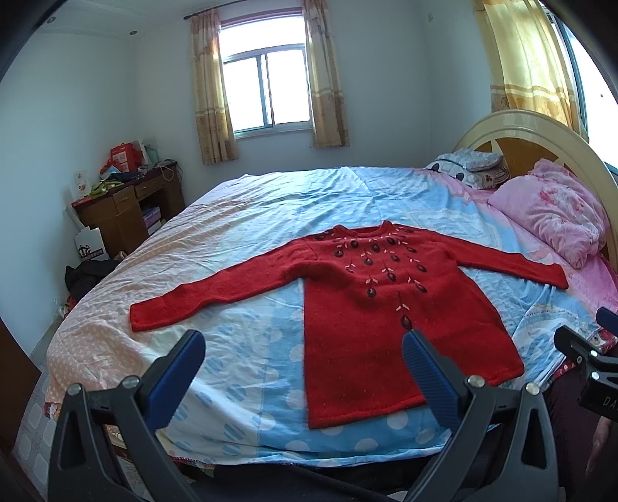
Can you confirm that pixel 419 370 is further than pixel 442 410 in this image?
Yes

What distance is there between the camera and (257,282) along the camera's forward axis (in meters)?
0.482

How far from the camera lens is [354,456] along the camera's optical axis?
0.218 metres

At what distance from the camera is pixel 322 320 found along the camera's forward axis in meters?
0.372

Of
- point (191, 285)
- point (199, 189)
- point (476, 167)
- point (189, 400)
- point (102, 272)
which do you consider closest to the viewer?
point (189, 400)

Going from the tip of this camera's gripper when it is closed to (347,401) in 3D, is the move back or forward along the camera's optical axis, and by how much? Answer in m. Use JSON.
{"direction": "forward", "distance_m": 0.136}

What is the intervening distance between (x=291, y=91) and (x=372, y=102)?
2.716ft

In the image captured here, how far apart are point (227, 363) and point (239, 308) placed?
4.57 inches

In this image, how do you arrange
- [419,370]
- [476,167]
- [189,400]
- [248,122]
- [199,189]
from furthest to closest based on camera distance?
[199,189] > [248,122] > [476,167] > [189,400] > [419,370]

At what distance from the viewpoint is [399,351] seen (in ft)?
1.015

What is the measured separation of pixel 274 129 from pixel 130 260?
2.049 m

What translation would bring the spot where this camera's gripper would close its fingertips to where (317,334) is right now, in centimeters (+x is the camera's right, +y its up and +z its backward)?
(2.4, -7.3, -21.9)

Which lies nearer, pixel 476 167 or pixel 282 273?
pixel 282 273

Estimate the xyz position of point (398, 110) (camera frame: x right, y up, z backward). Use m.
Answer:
(0.982, 1.556, -1.884)

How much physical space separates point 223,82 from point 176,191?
1286mm

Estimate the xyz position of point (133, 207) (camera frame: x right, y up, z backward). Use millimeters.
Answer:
(-1422, 475, -1594)

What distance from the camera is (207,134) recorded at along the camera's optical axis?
201.5 centimetres

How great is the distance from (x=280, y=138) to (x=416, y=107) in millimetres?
1475

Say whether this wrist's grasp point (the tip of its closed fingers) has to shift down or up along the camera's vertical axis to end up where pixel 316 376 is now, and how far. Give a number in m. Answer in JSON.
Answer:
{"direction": "down", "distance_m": 0.120}

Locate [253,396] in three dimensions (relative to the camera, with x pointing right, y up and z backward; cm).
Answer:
(-6.6, -18.4, -28.5)

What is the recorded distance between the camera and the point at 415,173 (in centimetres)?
130.3

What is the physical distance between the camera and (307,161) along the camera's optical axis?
2.251m

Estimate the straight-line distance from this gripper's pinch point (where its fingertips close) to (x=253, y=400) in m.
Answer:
0.224

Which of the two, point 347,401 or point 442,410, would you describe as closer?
point 442,410

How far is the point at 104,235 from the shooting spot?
1468 millimetres

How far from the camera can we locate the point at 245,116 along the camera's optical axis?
2093 mm

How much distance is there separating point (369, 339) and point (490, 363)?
0.691ft
